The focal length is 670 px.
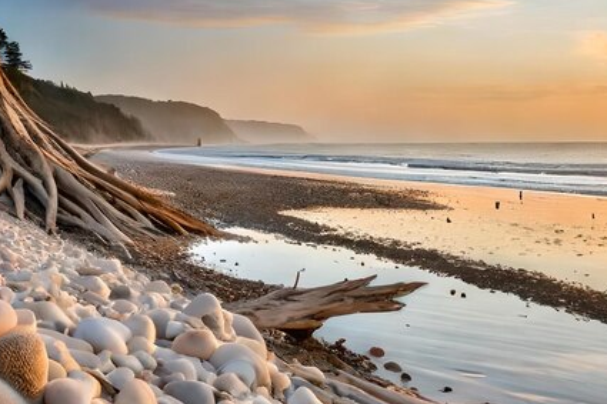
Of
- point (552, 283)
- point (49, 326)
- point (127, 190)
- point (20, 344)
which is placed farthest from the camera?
point (127, 190)

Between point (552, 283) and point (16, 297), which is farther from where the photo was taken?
point (552, 283)

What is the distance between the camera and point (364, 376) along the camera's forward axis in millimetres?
4217

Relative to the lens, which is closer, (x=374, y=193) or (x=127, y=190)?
(x=127, y=190)

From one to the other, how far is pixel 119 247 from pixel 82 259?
1661mm

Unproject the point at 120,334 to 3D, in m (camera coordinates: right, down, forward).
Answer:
(-0.81, 0.59, 2.99)

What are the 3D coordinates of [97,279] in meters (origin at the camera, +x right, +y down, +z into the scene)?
(-1.24, 0.47, 4.08)

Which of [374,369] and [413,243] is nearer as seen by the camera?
[374,369]

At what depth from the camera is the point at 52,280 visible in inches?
146

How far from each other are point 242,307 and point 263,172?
23974mm

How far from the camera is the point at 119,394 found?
237 cm

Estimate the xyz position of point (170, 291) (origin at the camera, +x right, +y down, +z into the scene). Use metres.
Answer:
(-0.92, 0.63, 4.67)

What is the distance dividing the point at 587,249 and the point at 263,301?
680cm

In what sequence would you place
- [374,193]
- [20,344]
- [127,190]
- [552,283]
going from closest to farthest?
[20,344] → [552,283] → [127,190] → [374,193]

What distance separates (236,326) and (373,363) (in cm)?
124

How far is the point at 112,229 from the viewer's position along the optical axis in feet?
24.6

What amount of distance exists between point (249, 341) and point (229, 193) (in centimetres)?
1367

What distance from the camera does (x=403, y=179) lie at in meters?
26.3

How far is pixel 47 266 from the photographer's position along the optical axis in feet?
14.6

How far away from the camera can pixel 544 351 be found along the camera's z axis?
16.4 ft

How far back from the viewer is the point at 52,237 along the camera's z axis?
660 cm

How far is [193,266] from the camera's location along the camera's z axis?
22.5 feet

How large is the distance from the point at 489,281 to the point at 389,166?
3241 centimetres
